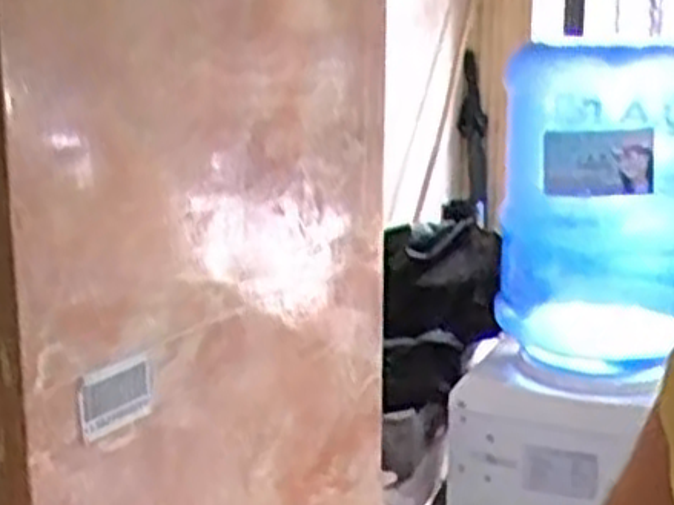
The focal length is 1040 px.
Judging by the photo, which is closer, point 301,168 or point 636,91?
point 301,168

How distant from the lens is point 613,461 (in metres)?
1.199

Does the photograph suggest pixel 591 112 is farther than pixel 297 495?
Yes

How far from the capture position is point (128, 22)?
1.884 feet

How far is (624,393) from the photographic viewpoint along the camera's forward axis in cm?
121.9

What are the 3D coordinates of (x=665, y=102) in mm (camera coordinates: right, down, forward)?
(420, -193, 1352)

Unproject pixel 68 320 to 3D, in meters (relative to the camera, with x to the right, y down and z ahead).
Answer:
(-0.143, 0.036, 0.547)

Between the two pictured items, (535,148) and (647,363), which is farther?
(535,148)

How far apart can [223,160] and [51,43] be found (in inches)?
6.90

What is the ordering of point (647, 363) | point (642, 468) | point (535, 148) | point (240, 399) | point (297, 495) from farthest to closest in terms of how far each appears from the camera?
point (535, 148)
point (647, 363)
point (297, 495)
point (240, 399)
point (642, 468)

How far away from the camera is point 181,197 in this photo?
24.49 inches

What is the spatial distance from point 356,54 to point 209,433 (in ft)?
1.020

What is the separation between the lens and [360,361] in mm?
855

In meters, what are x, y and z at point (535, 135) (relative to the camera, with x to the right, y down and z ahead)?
(0.255, -0.151, 1.356)

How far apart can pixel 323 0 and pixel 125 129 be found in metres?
0.217

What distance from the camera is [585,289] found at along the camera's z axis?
1289mm

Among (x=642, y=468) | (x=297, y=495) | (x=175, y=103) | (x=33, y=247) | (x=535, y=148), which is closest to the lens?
(x=642, y=468)

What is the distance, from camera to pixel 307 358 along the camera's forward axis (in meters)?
0.782

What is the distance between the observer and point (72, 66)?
0.532 m

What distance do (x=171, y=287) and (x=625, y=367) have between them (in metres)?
0.761

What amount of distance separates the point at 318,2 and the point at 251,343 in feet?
0.801

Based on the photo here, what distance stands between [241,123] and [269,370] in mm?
177

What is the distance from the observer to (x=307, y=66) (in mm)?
733
